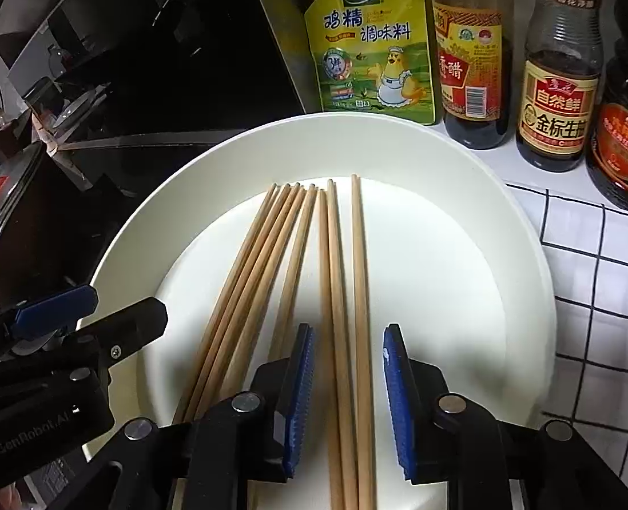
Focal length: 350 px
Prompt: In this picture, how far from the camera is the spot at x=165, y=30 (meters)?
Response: Approximately 0.306 m.

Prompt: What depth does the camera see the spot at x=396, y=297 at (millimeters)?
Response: Roughly 208 mm.

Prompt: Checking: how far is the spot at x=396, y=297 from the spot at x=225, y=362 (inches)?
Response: About 4.6 in, straight-line.

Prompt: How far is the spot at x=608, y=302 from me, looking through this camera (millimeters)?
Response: The depth is 174 mm.

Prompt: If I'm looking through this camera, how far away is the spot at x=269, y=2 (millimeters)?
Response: It's roughly 251 mm from the lens.

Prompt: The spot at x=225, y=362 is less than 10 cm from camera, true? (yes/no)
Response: No.

